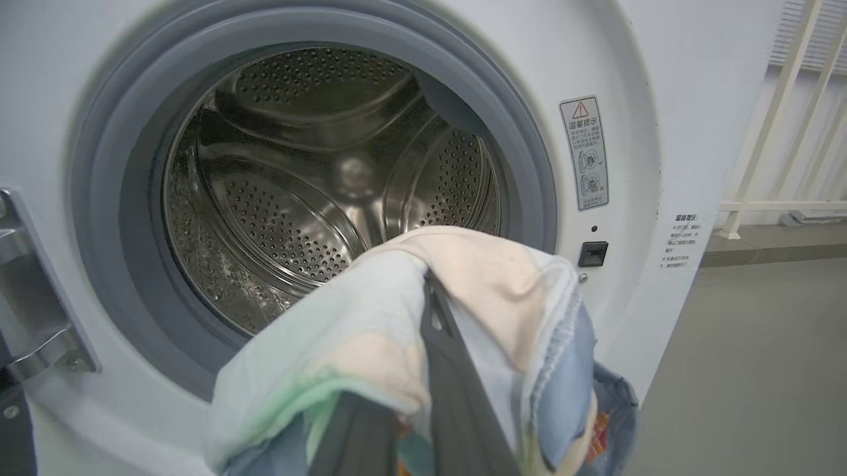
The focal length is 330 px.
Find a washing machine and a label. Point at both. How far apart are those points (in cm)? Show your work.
Washing machine: at (239, 136), depth ≈ 51.6 cm
Label: at (580, 113), depth ≈ 22.8 cm
Gap in the image plane ≈ 40.5 cm
Depth gap = 51.6 - 22.8 = 28.8 cm
Straight-line distance = √(gap in the image plane² + depth gap²) = √(40.5² + 28.8²) = 49.7 cm
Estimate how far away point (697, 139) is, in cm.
22.8
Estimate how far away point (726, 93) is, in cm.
21.7
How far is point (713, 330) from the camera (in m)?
0.86
